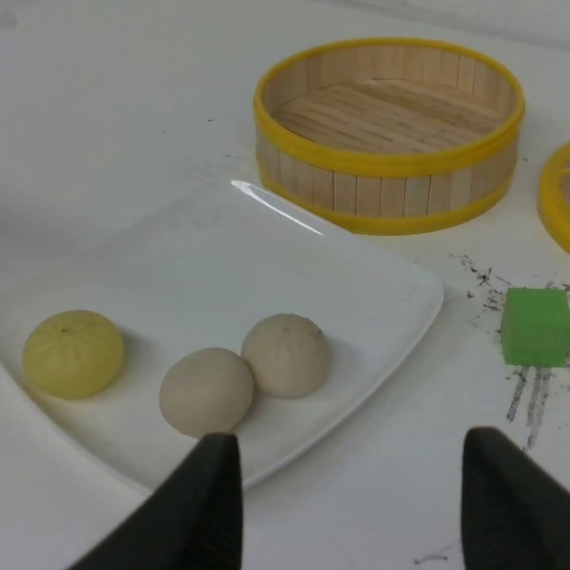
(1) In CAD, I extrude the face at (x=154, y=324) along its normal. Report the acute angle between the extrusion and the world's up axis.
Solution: 1 deg
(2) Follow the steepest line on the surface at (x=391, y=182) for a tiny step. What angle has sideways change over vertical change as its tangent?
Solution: 1 deg
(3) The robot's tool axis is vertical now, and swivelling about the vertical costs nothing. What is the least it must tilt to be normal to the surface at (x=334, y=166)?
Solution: 83 deg
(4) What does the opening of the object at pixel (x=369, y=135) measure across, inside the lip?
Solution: 210 mm
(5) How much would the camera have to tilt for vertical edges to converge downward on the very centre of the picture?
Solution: 50 deg
